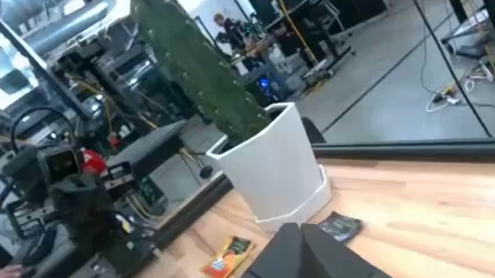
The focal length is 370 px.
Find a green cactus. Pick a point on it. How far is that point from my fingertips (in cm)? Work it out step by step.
Where the fingertips would meet: at (301, 239), depth ≈ 10.9 cm
Green cactus: at (188, 58), depth ≈ 45.8 cm
Ahead = object depth − fingertip depth = 45.8 − 10.9 = 34.9 cm
Right of the fingertips ≈ -10.5 cm
Down from the fingertips ≈ -16.3 cm
Distance = √(ahead² + right² + down²) = √(34.9² + (-10.5)² + (-16.3)²) = 39.9 cm
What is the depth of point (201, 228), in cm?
71.8
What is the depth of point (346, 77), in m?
4.418
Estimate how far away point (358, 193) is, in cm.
48.8
